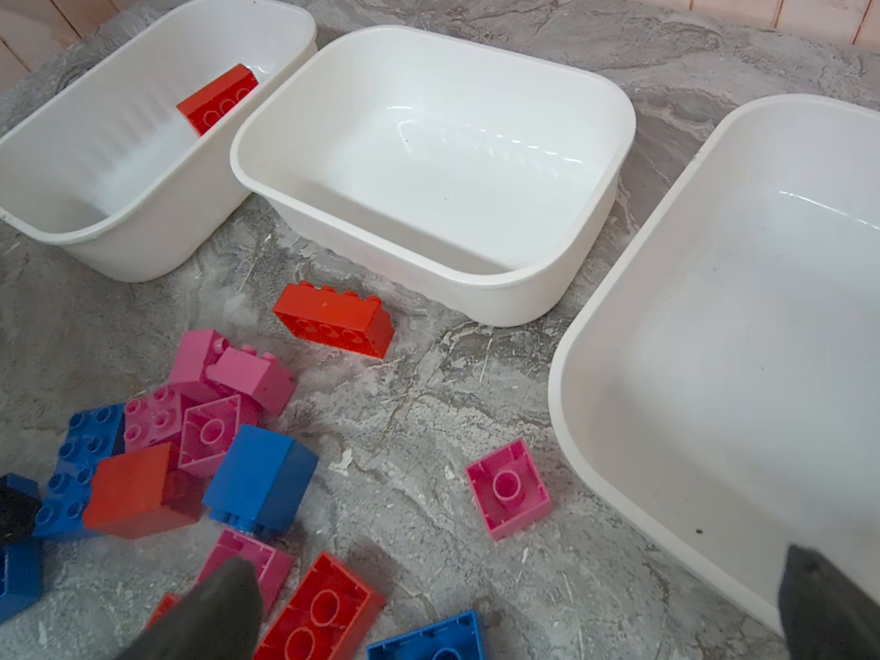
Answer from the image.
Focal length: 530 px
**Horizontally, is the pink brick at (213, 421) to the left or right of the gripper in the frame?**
Left

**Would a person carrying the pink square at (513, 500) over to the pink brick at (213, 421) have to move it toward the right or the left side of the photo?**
Left

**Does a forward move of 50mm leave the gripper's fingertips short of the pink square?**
Yes

